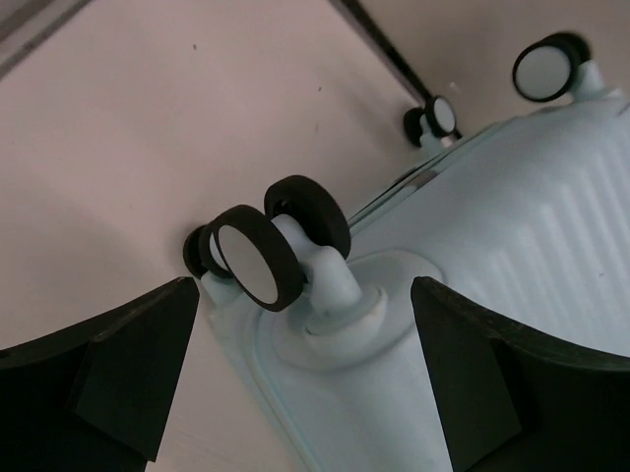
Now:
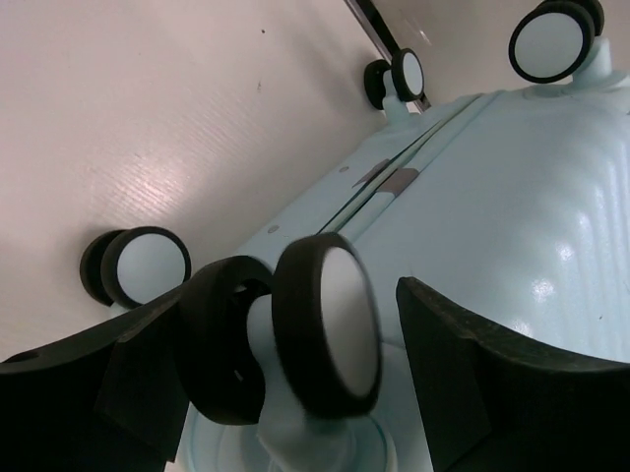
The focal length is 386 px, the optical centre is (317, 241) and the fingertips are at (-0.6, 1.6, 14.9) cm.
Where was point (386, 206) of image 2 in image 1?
[409, 194]
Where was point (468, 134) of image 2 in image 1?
[481, 144]
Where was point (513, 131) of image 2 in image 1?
[517, 137]
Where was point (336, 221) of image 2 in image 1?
[371, 209]
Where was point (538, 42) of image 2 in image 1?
[535, 70]
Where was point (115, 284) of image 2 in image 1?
[210, 258]
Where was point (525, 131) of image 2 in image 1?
[526, 135]
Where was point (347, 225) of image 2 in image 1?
[379, 209]
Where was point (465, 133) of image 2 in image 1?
[479, 144]
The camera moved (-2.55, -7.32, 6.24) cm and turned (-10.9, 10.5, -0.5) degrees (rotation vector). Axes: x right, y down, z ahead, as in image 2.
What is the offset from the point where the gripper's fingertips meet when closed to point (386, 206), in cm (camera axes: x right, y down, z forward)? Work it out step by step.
In image 1: (409, 194)
Lens distortion: small
Corrected for the turn = (409, 194) rotated by (10.9, -10.5, 0.5) degrees = (339, 119)
Shift in y = 119 - 206 = -87 px
Pixels from centre = 119 - 241 = -122 px
Depth = (focal length * move down - pixels from centre * move ahead) / shift = (386 * (-7.32) - (-122) * 6.24) / (-87) = (-2825.52 - (-761.28)) / (-87) = -2064.24 / (-87) = 23.7 cm
Right of the camera = (x - centre x) * depth / focal length = (386 - 317) * 23.7 / 386 = 4.2 cm
Down from the camera = (y - centre y) * depth / focal length = (206 - 241) * 23.7 / 386 = -2.1 cm
Offset = (right, down, depth) - fingertips = (4.2, -2.1, 23.7) - (-0.6, 1.6, 14.9) = (4.8, -3.7, 8.8) cm
Would closing now pinch that exact spot? no
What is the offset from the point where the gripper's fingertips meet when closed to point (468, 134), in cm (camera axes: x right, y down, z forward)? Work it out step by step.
In image 1: (481, 144)
Lens distortion: small
Corrected for the turn = (481, 144) rotated by (10.9, -10.5, 0.5) degrees = (412, 71)
Shift in y = 71 - 134 = -63 px
Pixels from centre = 71 - 241 = -170 px
Depth = (focal length * move down - pixels from centre * move ahead) / shift = (386 * (-7.32) - (-170) * 6.24) / (-63) = (-2825.52 - (-1060.8)) / (-63) = -1764.72 / (-63) = 28.0 cm
Right of the camera = (x - centre x) * depth / focal length = (468 - 317) * 28.0 / 386 = 11.0 cm
Down from the camera = (y - centre y) * depth / focal length = (134 - 241) * 28.0 / 386 = -7.8 cm
Offset = (right, down, depth) - fingertips = (11.0, -7.8, 28.0) - (-0.6, 1.6, 14.9) = (11.6, -9.4, 13.1) cm
Would closing now pinch that exact spot? no
